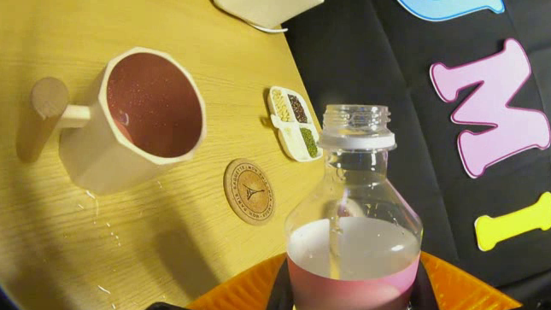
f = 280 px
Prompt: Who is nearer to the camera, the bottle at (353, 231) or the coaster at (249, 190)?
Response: It looks like the bottle is nearer.

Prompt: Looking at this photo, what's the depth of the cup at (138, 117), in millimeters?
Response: Around 188 mm.

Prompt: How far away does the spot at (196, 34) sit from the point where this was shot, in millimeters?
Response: 381 mm, roughly.

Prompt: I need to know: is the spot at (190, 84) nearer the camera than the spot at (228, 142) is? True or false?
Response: true

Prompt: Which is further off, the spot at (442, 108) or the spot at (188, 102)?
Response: That would be the spot at (442, 108).

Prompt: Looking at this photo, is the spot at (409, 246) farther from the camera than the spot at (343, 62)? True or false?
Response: false

